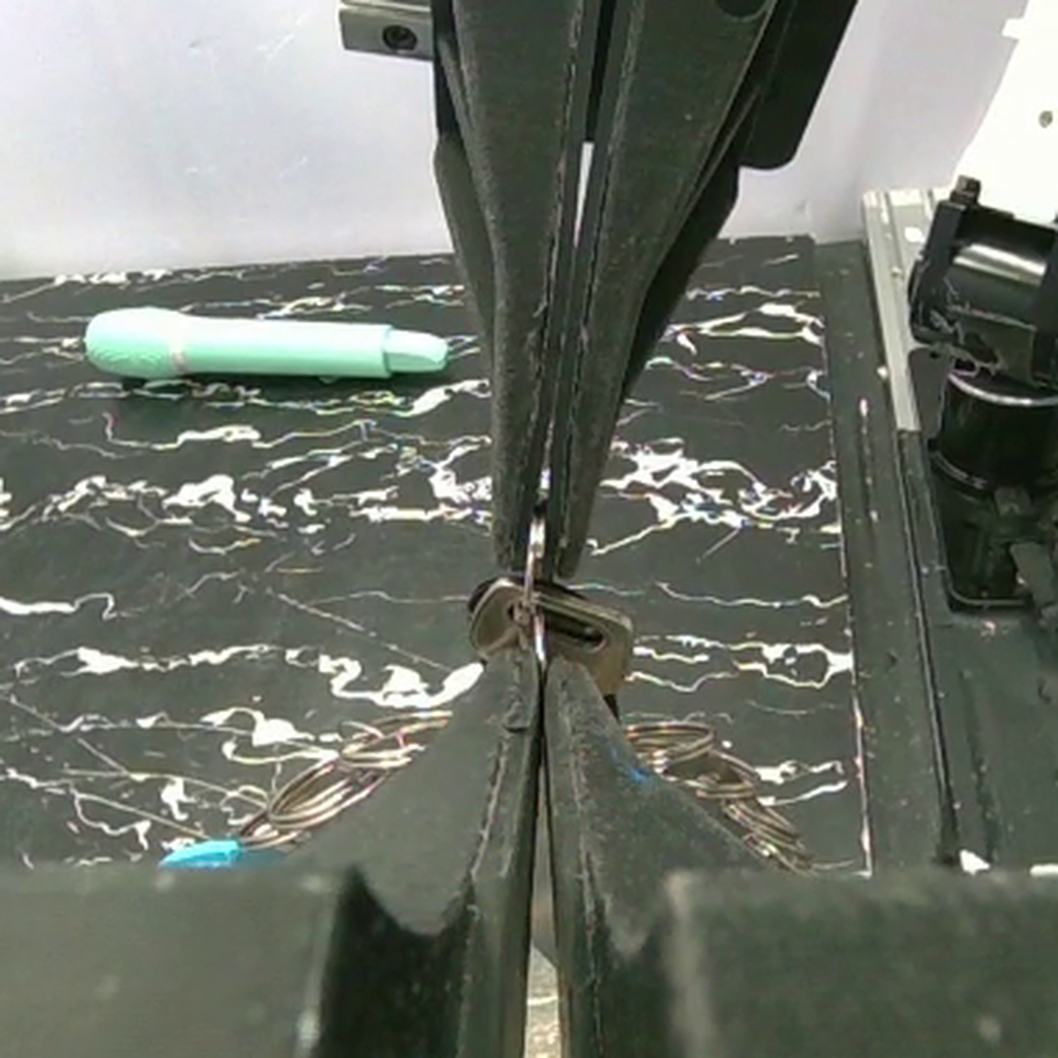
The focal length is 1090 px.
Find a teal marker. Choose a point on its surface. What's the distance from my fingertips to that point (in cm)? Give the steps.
Where the fingertips would meet: at (540, 680), depth ≈ 14.9 cm
Teal marker: at (134, 342), depth ≈ 68.9 cm
Forward = object depth - fingertip depth = 68.9 - 14.9 = 54.0 cm
Right of the fingertips ≈ -26.5 cm
Down from the fingertips ≈ -14.8 cm
Total distance = √(forward² + right² + down²) = √(54.0² + (-26.5)² + (-14.8)²) = 61.9 cm
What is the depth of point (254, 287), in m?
0.792
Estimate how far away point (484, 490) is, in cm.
59.0
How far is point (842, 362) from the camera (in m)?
0.641
